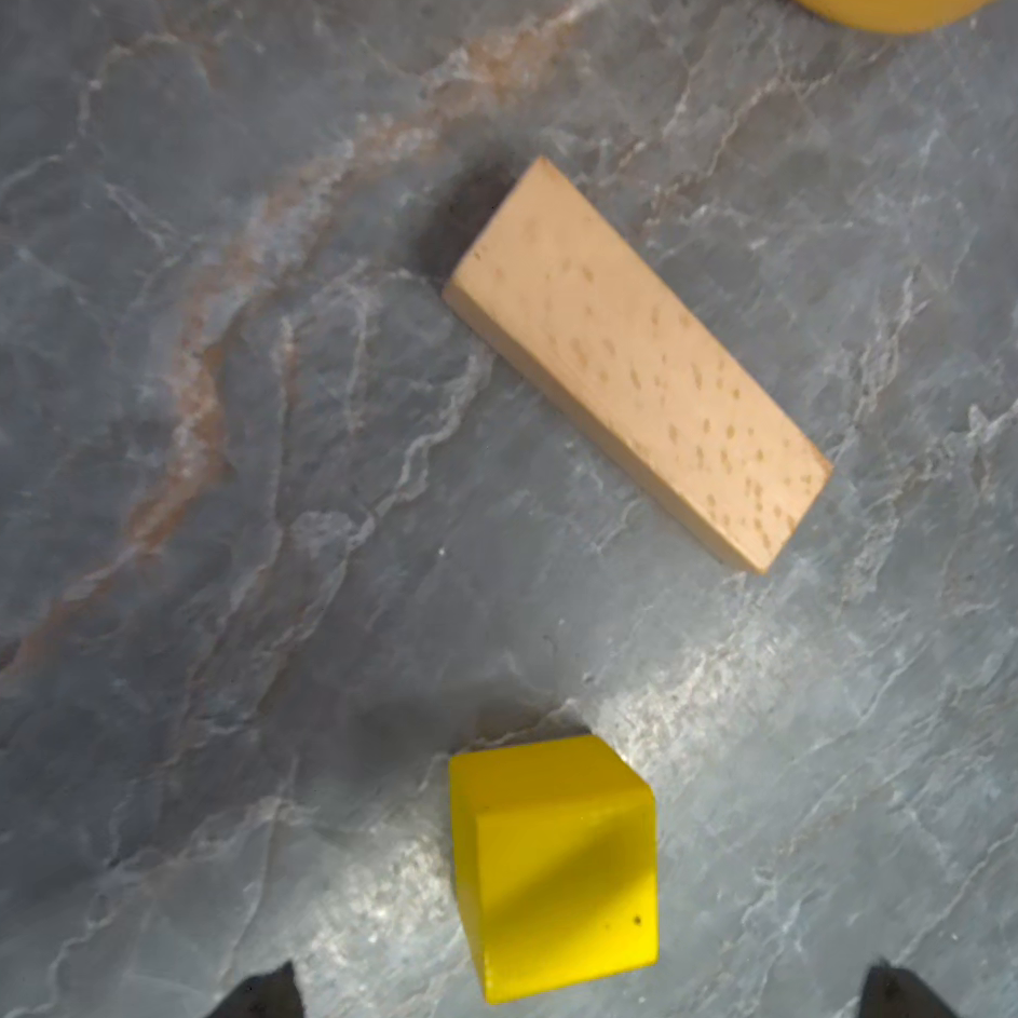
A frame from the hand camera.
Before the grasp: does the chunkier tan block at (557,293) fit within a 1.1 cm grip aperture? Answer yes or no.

no

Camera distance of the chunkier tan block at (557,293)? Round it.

12 cm

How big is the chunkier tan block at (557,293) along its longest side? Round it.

7 cm

